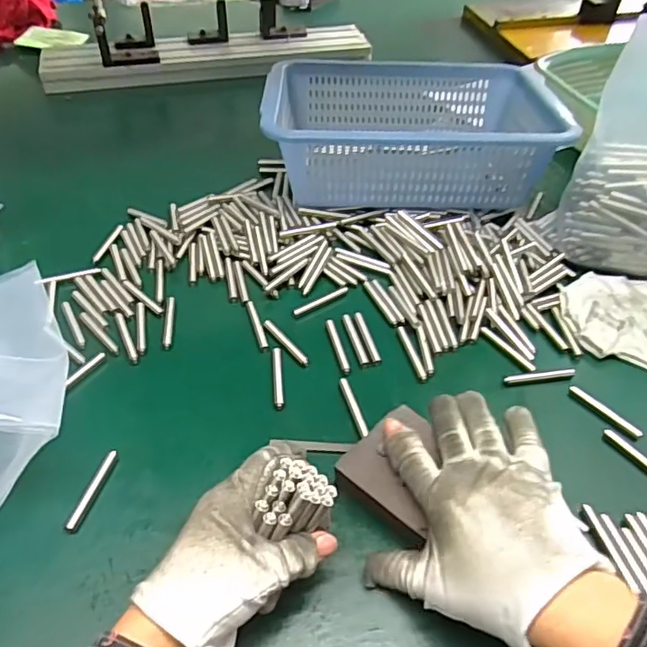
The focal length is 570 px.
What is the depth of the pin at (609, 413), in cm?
43.2
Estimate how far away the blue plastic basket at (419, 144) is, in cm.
63.3
